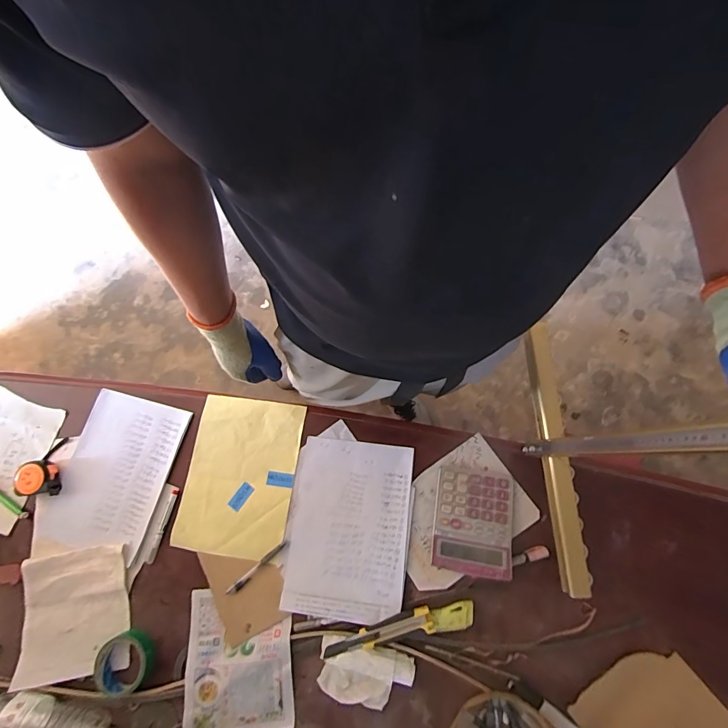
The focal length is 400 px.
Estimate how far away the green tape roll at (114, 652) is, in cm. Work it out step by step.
Edge pixels: (126, 631), (126, 696)
Real size across the line of sight ≈ 11.1 cm
Size in pixels = 696 − 631 = 65 px
Distance from the camera = focal length × real size ÷ size in pixels = 400 × 11.1 ÷ 65 = 68.3 cm
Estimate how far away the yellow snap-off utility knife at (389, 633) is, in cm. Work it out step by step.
Edge pixels: (325, 648), (473, 616)
Real size across the line of sight ≈ 25.3 cm
Size in pixels = √((473 − 325)² + (648 − 616)²) = 151 px
Distance from the camera = focal length × real size ÷ size in pixels = 400 × 25.3 ÷ 151 = 67.0 cm
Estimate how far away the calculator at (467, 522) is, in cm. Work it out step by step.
Edge pixels: (472, 467), (472, 577)
Real size across the line of sight ≈ 19.7 cm
Size in pixels = 577 − 467 = 110 px
Distance from the camera = focal length × real size ÷ size in pixels = 400 × 19.7 ÷ 110 = 71.6 cm
